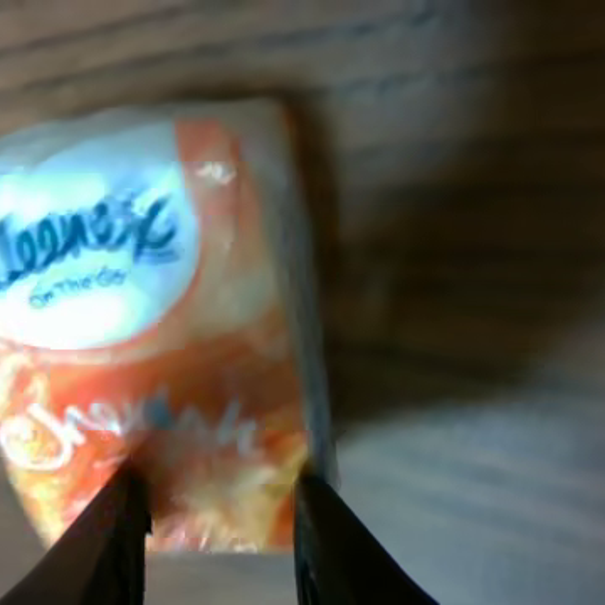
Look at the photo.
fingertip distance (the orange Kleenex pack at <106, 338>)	4.0 cm
